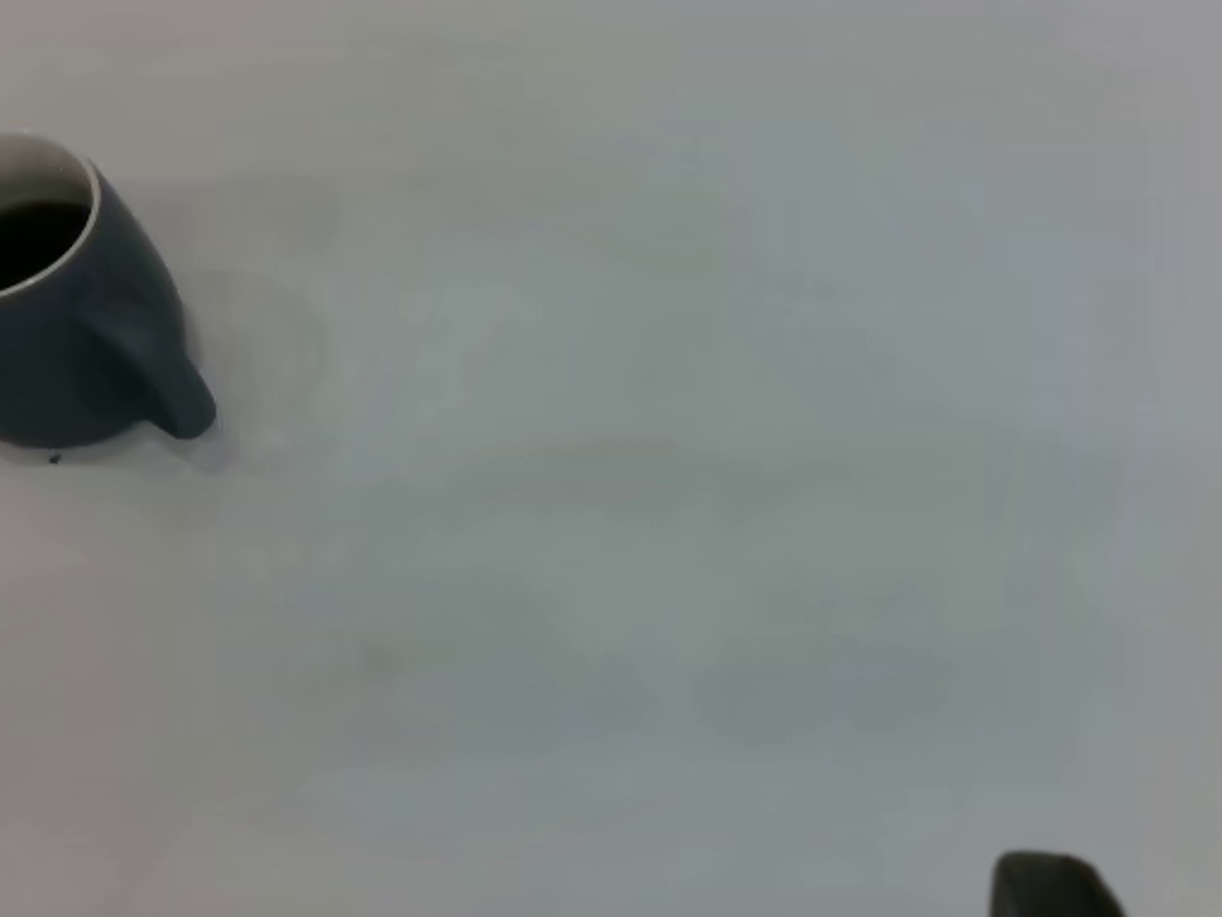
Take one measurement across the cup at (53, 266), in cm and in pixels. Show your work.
Physical span ≈ 10.9 cm
Opposite edges: (44, 141), (67, 444)
Span in the image = √((67 - 44)² + (444 - 141)²) = 304 px
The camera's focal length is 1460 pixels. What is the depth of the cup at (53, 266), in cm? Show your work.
Distance from the camera = focal length · physical span / span in the image = 1460 · 10.9 / 304 = 52.3 cm
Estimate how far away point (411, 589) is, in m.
0.53
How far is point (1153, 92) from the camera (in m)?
0.66
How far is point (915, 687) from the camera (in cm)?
51.3
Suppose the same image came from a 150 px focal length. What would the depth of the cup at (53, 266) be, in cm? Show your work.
Distance from the camera = focal length · physical span / span in the image = 150 · 10.9 / 304 = 5.4 cm
